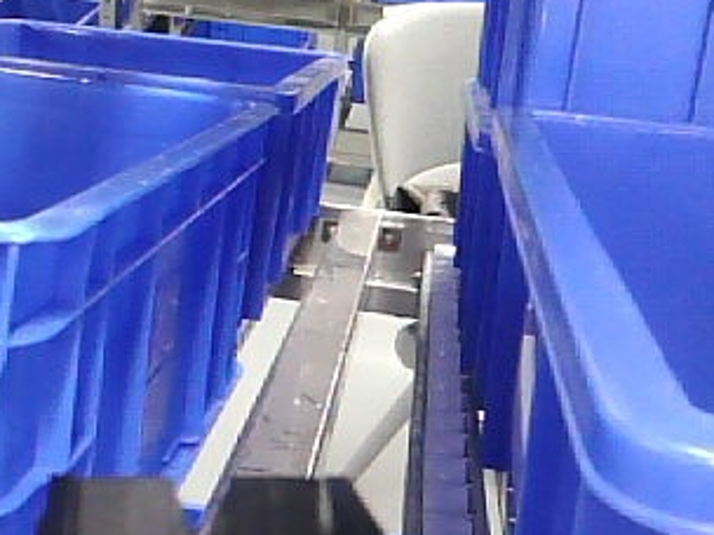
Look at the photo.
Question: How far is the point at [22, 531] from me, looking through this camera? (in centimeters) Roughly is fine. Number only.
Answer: 32

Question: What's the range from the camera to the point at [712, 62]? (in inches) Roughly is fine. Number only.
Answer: 25

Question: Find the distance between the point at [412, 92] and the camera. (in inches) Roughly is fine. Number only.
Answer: 63

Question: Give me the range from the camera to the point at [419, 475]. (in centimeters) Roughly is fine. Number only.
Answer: 60

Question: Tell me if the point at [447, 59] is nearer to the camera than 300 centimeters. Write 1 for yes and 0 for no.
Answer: 1

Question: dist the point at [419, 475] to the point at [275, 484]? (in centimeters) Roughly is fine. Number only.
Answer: 49

